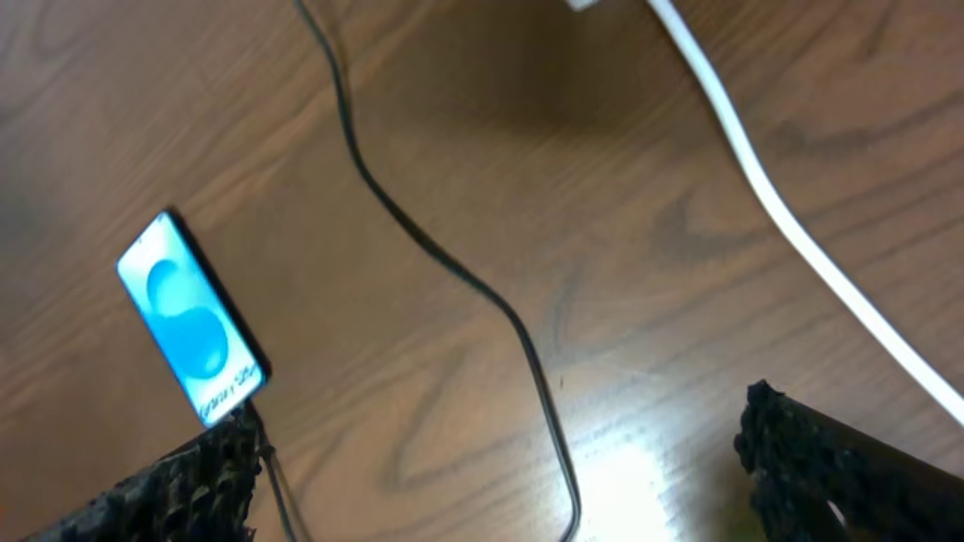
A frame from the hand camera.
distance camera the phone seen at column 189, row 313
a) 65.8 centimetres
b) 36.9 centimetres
b) 36.9 centimetres

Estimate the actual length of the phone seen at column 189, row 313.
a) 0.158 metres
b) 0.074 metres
a) 0.158 metres

